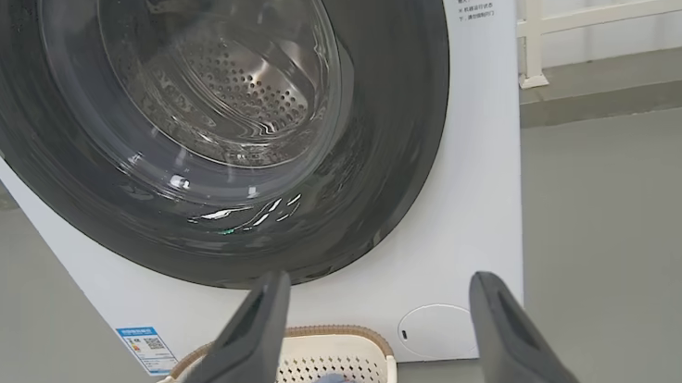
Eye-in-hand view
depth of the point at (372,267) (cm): 53
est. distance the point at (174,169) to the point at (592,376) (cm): 56
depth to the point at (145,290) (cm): 60
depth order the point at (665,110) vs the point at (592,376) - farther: point at (665,110)
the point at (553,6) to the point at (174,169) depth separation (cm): 62
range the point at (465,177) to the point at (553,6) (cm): 94
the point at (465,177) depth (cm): 45
